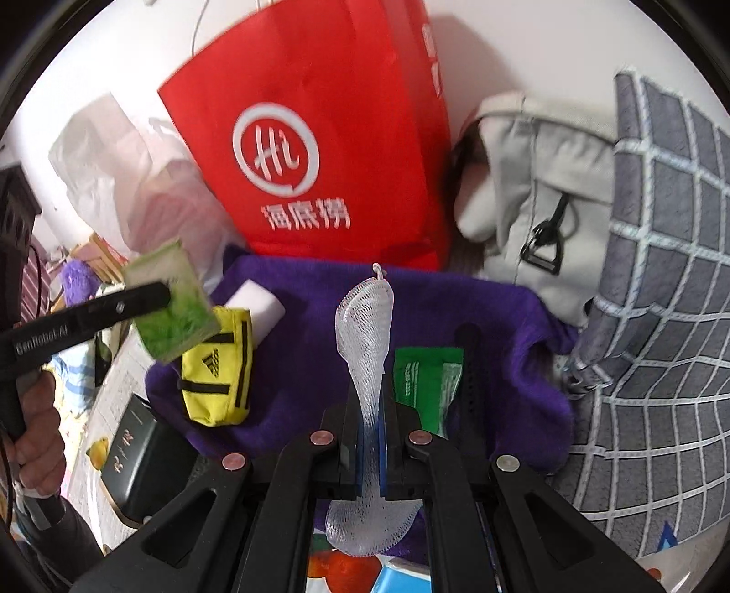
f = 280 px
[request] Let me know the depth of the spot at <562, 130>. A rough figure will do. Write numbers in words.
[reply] Five inches.
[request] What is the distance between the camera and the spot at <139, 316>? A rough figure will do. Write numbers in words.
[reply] Five inches.
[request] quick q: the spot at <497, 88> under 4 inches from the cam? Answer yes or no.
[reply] No.
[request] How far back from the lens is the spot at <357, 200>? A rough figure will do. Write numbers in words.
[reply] Eight inches.
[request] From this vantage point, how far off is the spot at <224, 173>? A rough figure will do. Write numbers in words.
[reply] Nine inches.
